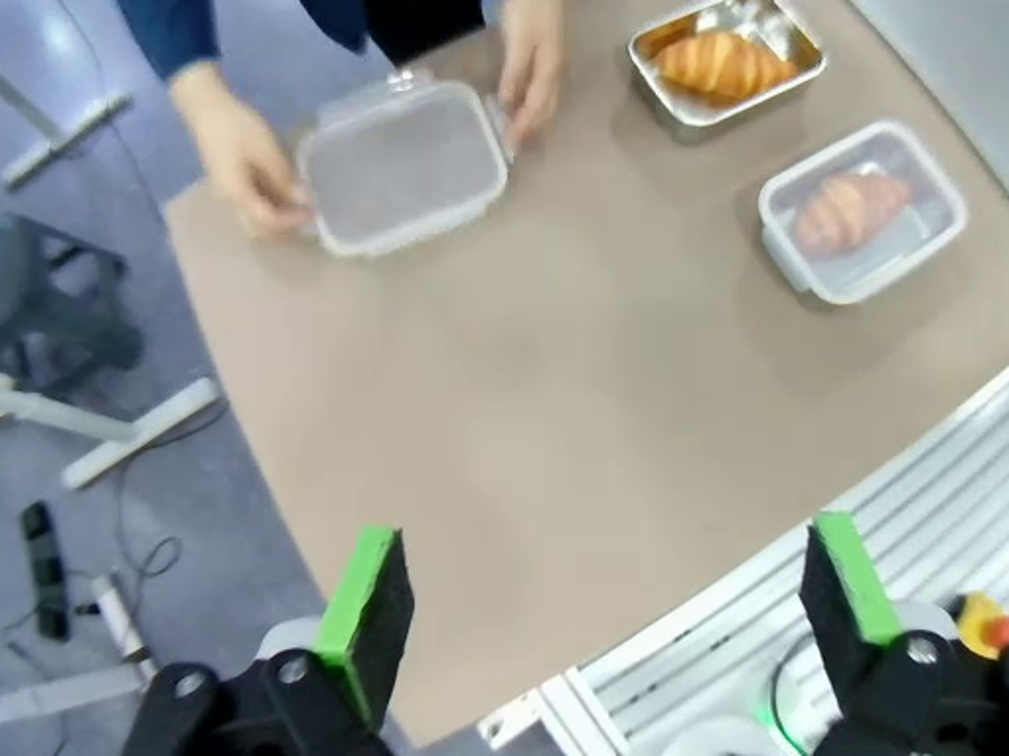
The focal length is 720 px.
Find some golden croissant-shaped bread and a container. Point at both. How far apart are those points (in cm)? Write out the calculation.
Golden croissant-shaped bread: pixel (715, 64), depth ≈ 67.5 cm
Container: pixel (887, 147), depth ≈ 65.5 cm
Gap across the image ≈ 18.9 cm
Depth gap = 67.5 − 65.5 = 2.0 cm
Distance = √(gap across the image² + depth gap²) = √(18.9² + 2.0²) = 19.0 cm
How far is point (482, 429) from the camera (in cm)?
61.6
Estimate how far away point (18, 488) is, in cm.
141.0
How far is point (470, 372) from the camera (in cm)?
62.8
